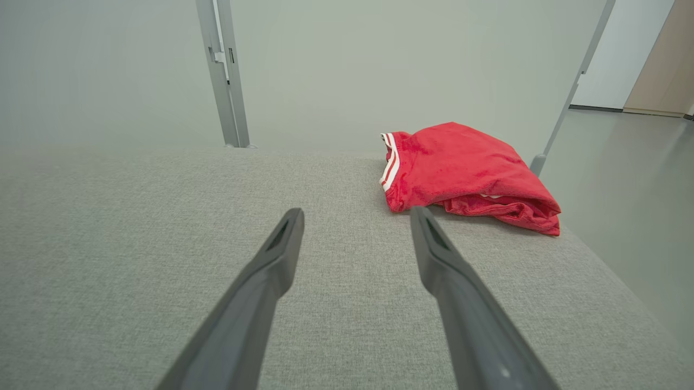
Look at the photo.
How far back from the surface at (83, 355) is the surface at (371, 62) along the optical axis? A rough figure will do. Tell me briefly. Something like 21 inches.
Is the surface at (628, 347) nearer the camera than the surface at (480, 85) is? Yep.
The surface at (481, 212) is how far from the camera? A rough figure will do. Tell me briefly. I'd say 12 inches.
I'd like the distance from the camera to the surface at (217, 109). A rough figure will do. Tell me briefly. Somewhere near 30 inches.
How far back from the lens is the surface at (203, 247)? A rough figure will do. Tell me briefly. Approximately 10 inches.
What distance separates the surface at (481, 212) from the surface at (371, 62)? A rough figure will do. Tell me briefly. I get 22 inches.
